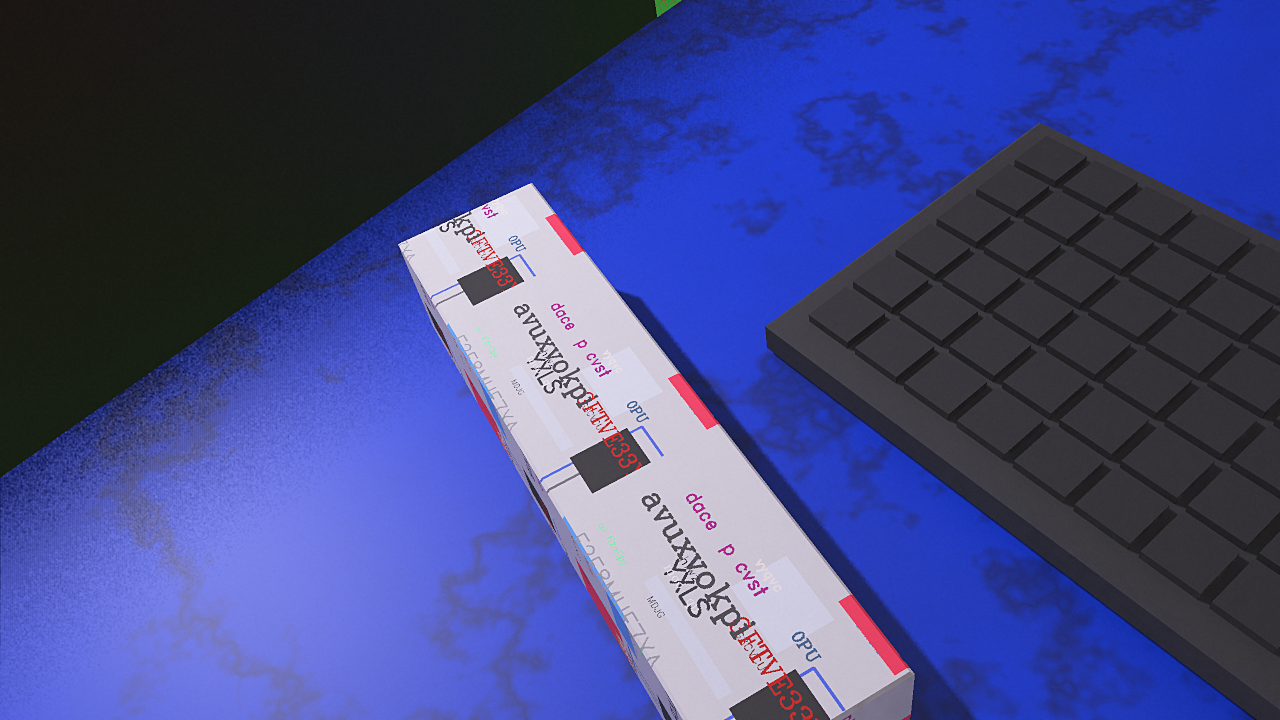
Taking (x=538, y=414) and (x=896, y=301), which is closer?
(x=538, y=414)

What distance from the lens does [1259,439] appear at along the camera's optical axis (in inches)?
11.39

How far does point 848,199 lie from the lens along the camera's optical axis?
39.4 cm

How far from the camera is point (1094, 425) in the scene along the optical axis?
0.30 meters

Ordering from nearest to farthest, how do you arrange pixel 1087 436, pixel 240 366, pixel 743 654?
pixel 743 654 → pixel 1087 436 → pixel 240 366

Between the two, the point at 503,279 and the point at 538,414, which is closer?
the point at 538,414

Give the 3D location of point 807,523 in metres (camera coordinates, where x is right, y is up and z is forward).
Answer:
(0.047, -0.046, 0.312)

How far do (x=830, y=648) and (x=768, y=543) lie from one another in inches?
1.17

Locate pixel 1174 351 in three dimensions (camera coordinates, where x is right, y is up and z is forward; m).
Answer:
(0.148, 0.002, 0.311)

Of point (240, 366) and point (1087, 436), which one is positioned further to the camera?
point (240, 366)

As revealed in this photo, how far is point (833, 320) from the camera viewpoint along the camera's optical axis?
336mm

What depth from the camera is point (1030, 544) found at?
0.29 m

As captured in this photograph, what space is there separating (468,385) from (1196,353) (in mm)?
214

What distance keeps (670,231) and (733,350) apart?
0.201 ft

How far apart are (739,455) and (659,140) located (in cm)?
18.5

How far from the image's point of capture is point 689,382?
351 millimetres

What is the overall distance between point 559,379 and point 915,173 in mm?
167

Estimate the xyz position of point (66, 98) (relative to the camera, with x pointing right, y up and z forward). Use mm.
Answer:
(-339, 155, 663)

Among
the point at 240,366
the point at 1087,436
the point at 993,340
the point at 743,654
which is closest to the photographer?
the point at 743,654

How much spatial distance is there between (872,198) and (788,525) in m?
0.17

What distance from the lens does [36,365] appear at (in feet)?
2.40

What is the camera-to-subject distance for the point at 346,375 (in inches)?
14.71

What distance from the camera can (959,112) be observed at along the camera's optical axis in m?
0.42
